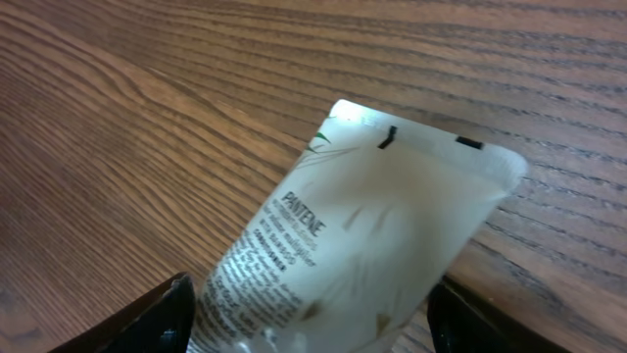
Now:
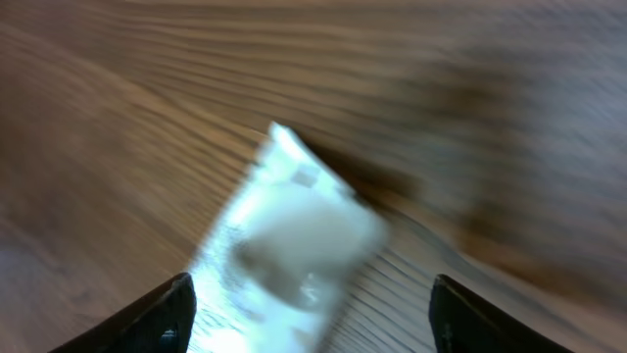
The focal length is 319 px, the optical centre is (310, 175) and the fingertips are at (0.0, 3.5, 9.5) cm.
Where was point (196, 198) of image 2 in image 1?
[220, 215]
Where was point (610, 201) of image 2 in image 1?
out of view
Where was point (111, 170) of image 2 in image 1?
[108, 175]
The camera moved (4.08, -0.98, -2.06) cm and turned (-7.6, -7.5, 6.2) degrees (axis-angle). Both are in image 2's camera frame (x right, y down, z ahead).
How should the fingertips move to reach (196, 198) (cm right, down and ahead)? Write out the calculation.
Same point in image 1: (220, 215)
Lens distortion: small
Corrected for the turn = (220, 215) rotated by (7.6, 7.5, -6.2) degrees = (267, 179)
Parallax in x = 267 - 196 = 71 px
Pixels from centre = 267 - 310 = -43 px
Depth = (focal length * move right - pixels from centre * move ahead) / parallax = (319 * 4.08 - (-43) * (-2.06)) / 71 = (1301.52 - 88.58) / 71 = 1212.94 / 71 = 17.1 cm
Right of the camera = (x - centre x) * depth / focal length = (196 - 310) * 17.1 / 319 = -6.1 cm
Down from the camera = (y - centre y) * depth / focal length = (198 - 175) * 17.1 / 319 = 1.2 cm
Offset = (right, down, depth) - fingertips = (-6.1, 1.2, 17.1) - (0.0, 3.5, 9.5) = (-6.1, -2.3, 7.6) cm
Between the fingers? no
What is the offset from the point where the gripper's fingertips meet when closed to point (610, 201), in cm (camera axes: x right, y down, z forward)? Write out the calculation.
Same point in image 1: out of view, so can't triangulate
Depth ~ 9.0 cm
Right of the camera = (x - centre x) * depth / focal length = (610 - 310) * 9.0 / 319 = 8.5 cm
Down from the camera = (y - centre y) * depth / focal length = (201 - 175) * 9.0 / 319 = 0.7 cm
Offset = (right, down, depth) - fingertips = (8.5, 0.7, 9.0) - (0.0, 3.5, 9.5) = (8.5, -2.8, -0.5) cm
Between the fingers? no
